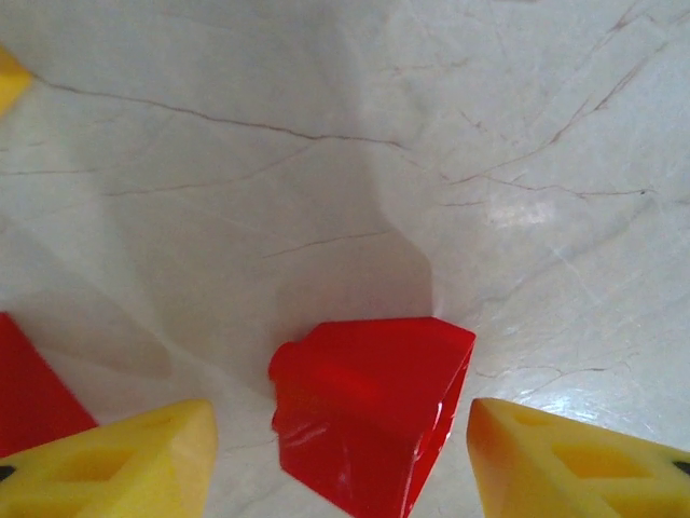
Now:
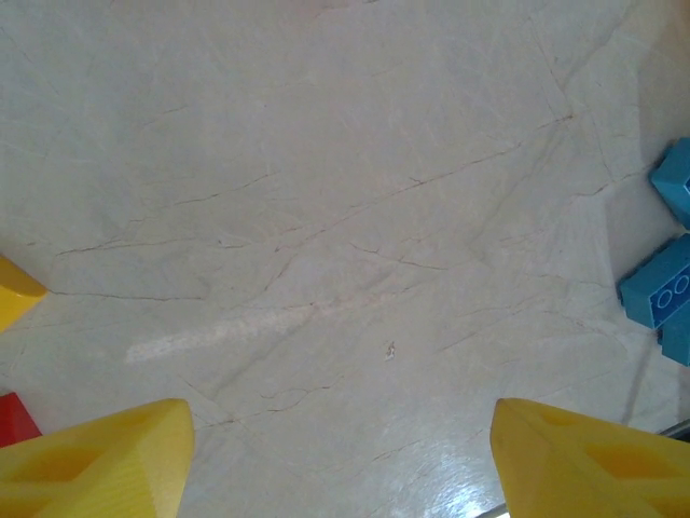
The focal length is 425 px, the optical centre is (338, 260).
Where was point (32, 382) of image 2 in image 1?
[34, 297]
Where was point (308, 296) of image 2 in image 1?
[645, 171]
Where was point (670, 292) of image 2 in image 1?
out of view
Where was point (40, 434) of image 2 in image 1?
[64, 393]
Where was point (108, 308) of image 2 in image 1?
[180, 142]
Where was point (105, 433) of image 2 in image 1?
on the gripper
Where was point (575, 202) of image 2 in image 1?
out of view
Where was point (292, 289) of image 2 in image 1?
[616, 149]
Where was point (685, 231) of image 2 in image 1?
out of view
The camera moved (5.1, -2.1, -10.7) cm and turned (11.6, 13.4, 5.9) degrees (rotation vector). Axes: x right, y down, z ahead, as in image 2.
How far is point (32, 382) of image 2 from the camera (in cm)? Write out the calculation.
In image 1: (34, 297)
Lens distortion: small
Without the rotation = (34, 297) rotated by (-11.6, -13.4, -5.9) degrees = (-163, 455)
Disparity in x = -163 - 32 = -195 px
Pixels from centre = -163 - 338 = -501 px
Depth = (focal length × move right - pixels from centre × move ahead) / disparity = (425 × 5.1 - (-501) × (-10.7)) / (-195) = (2167.5 - 5360.7) / (-195) = -3193.2 / (-195) = 16.4 cm
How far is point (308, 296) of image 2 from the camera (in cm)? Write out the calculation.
In image 1: (645, 171)
Lens distortion: small
Without the rotation = (645, 171) rotated by (-11.6, -13.4, -5.9) degrees = (503, 242)
Disparity in x = 503 - 308 = 195 px
Pixels from centre = 503 - 338 = 165 px
Depth = (focal length × move right - pixels from centre × move ahead) / disparity = (425 × 5.1 - 165 × (-10.7)) / 195 = (2167.5 - (-1765.5)) / 195 = 3933 / 195 = 20.2 cm
